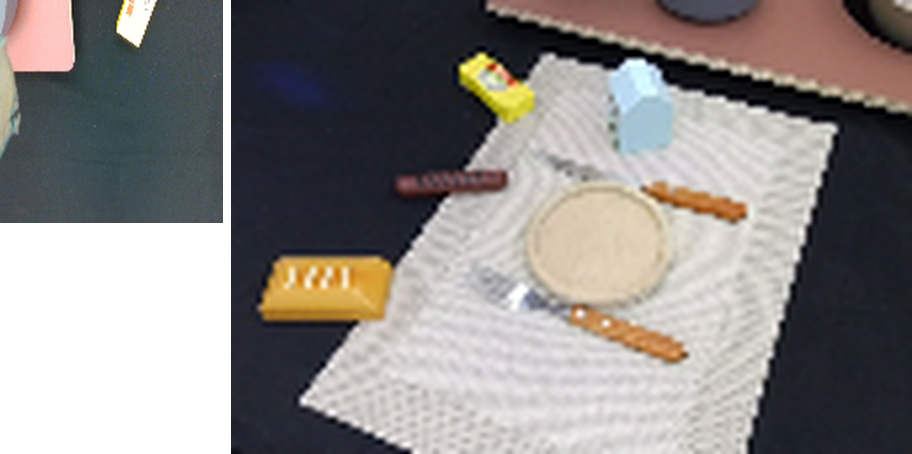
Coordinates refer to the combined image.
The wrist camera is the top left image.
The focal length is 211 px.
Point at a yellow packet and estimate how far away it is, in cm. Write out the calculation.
Pixel: (138, 20)
Opposite edges: (120, 14), (147, 24)
Size in the image = √((147 - 120)² + (24 - 14)²) = 29 px
Actual size ≈ 3.4 cm
Depth = focal length · actual size / size in the image = 211 · 3.4 / 29 = 24.7 cm
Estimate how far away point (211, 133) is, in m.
0.333
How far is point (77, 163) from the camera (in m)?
0.342
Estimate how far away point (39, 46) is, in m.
0.266
